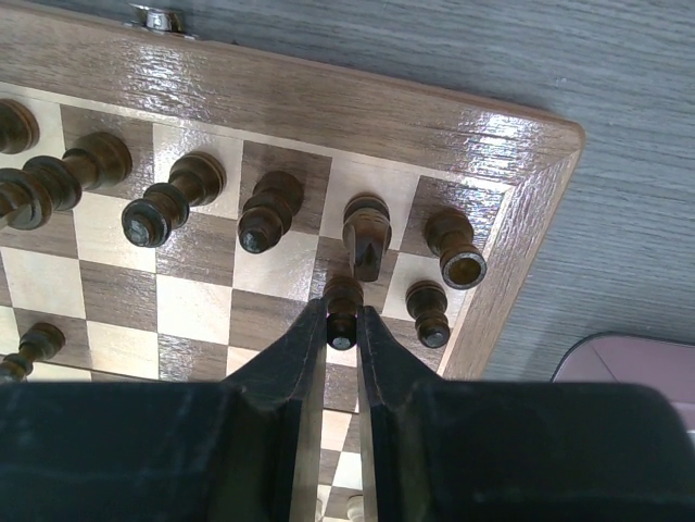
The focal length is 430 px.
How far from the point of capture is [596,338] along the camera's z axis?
20.5 cm

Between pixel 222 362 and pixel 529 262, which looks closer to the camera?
pixel 529 262

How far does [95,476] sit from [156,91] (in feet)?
0.442

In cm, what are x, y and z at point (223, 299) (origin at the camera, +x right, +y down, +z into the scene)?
(-5.1, 1.6, 17.3)

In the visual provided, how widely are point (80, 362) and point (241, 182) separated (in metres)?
0.120

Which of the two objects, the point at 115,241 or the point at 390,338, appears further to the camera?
the point at 115,241

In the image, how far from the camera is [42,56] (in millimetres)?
132

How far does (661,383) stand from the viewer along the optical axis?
17.8 centimetres

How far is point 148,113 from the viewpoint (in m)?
0.139

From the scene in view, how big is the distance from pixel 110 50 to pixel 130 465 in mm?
141

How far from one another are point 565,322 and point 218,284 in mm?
161

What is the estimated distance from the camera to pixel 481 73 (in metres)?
0.153

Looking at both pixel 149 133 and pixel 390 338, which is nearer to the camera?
pixel 390 338

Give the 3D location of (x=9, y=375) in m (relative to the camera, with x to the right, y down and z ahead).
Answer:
(-0.131, 0.044, 0.162)

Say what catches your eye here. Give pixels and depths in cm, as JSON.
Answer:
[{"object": "board", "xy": [326, 103], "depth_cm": 13.6}, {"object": "dark pawn", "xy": [343, 295], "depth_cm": 15.6}]

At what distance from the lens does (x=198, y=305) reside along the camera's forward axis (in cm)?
17.5

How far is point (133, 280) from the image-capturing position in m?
0.170

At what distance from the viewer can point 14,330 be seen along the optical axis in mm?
184
